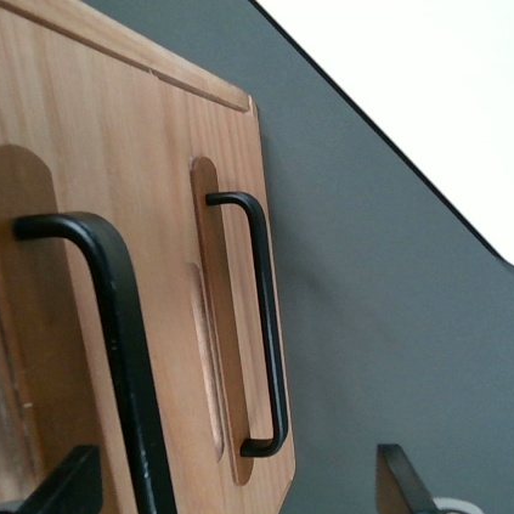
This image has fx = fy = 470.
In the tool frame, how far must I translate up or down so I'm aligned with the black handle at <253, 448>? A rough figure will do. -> down 0.07 m
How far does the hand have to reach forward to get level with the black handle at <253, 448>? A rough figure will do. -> 0.14 m
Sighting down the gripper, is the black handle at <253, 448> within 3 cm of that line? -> nope
